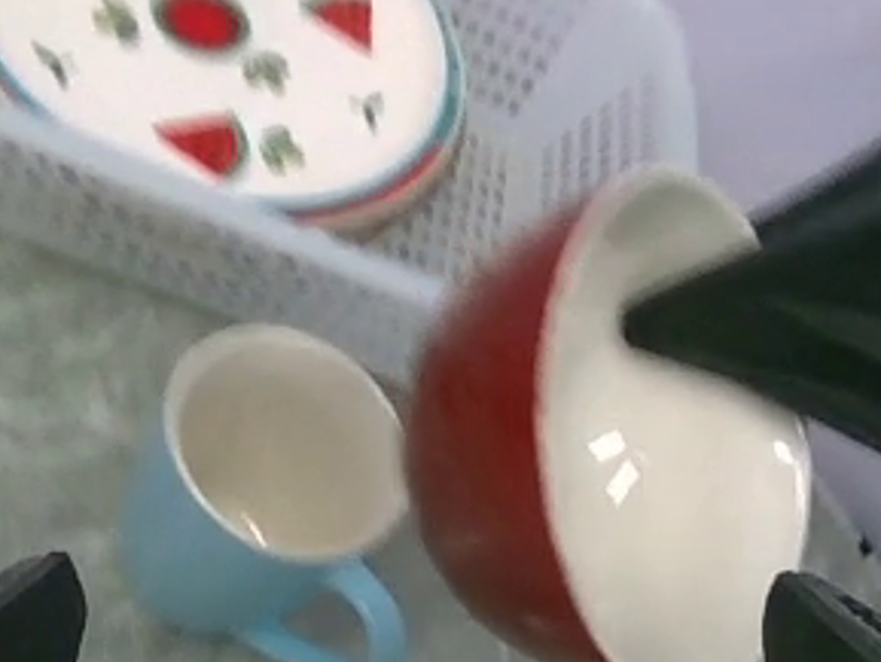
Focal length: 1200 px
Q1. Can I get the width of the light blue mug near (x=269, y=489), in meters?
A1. Looks like 0.079 m.

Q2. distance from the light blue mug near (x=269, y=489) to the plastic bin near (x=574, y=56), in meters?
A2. Just about 0.314 m.

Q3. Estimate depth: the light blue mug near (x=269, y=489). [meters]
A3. 0.446 m or so.

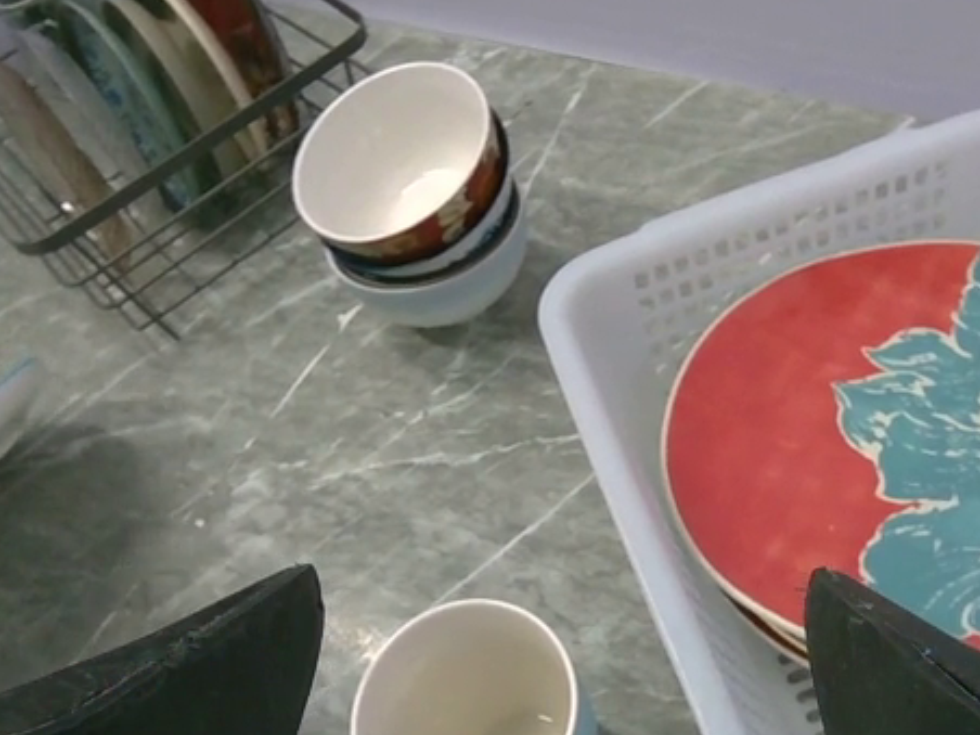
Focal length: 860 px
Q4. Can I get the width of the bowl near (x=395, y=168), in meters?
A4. Looks like 0.113 m.

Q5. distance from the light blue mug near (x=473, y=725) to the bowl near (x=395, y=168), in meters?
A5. Just about 0.311 m.

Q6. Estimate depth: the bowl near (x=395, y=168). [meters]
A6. 0.482 m or so.

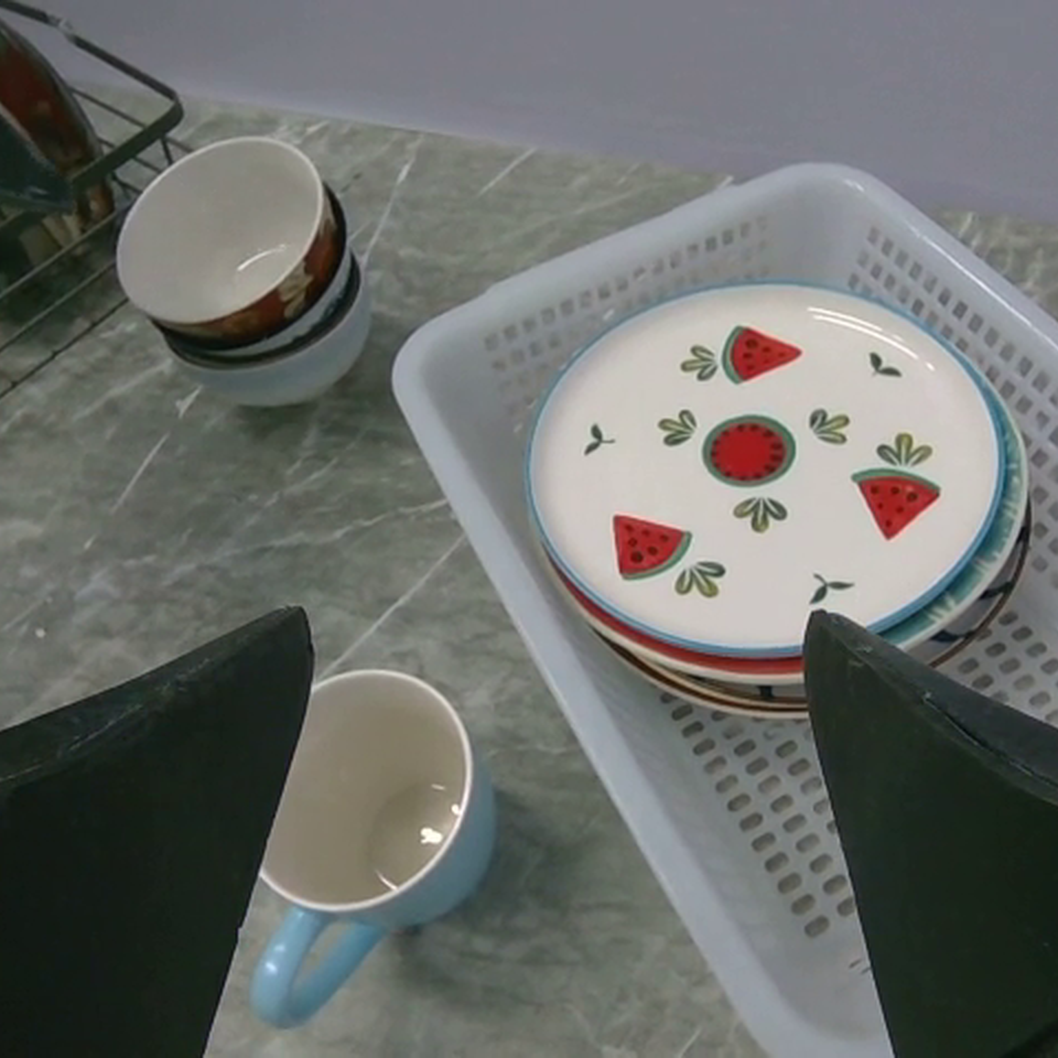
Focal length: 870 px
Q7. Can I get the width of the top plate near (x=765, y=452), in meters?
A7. Looks like 0.203 m.

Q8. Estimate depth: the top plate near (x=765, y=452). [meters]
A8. 0.393 m or so.

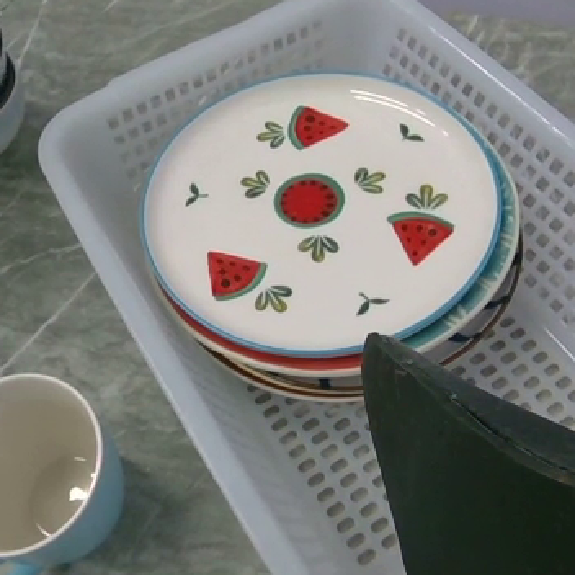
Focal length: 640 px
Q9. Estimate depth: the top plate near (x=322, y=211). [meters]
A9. 0.381 m or so.

